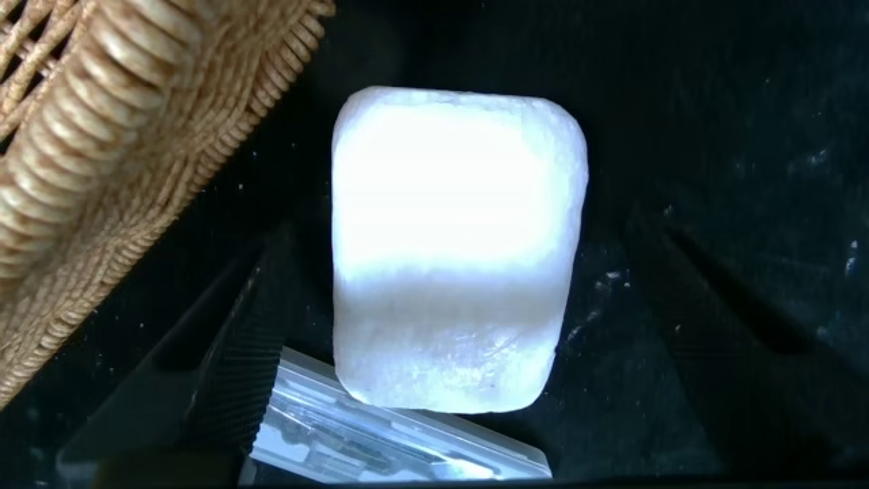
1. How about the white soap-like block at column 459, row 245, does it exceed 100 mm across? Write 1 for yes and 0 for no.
0
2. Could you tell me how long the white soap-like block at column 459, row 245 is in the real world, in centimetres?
8.2 cm
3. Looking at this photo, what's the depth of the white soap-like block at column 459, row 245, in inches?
4.0 in
